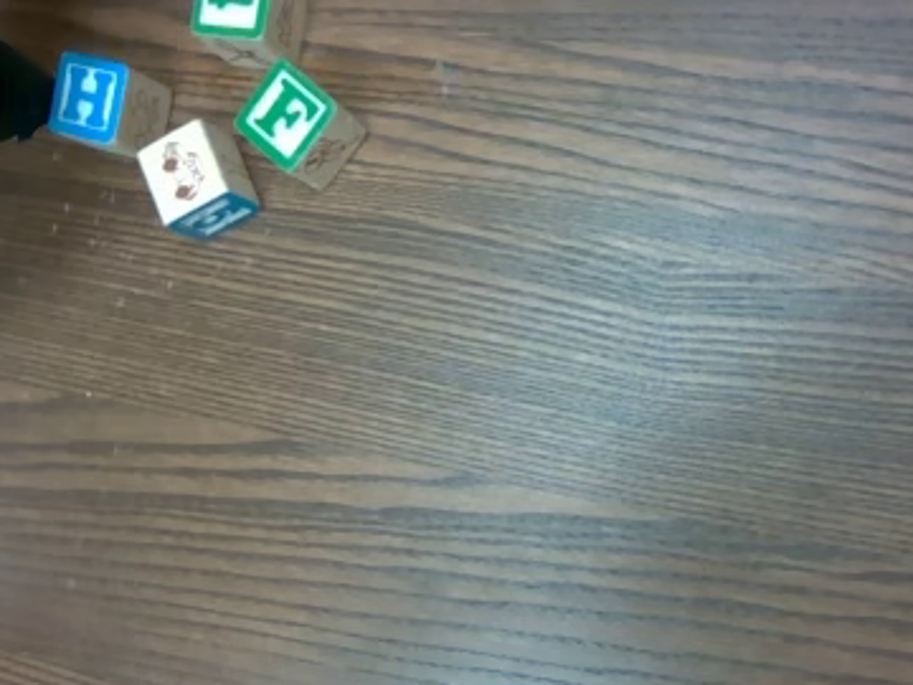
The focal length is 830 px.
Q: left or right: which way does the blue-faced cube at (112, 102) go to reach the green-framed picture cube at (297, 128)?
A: Right
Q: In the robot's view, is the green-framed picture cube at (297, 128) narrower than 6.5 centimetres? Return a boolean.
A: True
